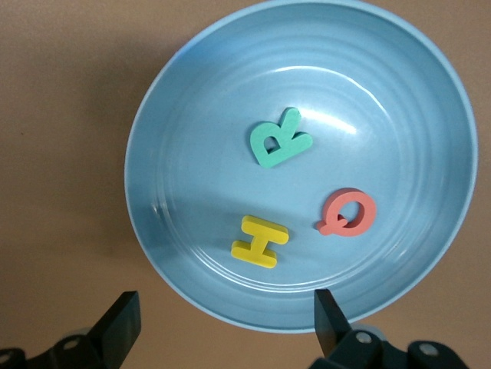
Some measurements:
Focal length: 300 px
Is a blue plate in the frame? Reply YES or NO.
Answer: YES
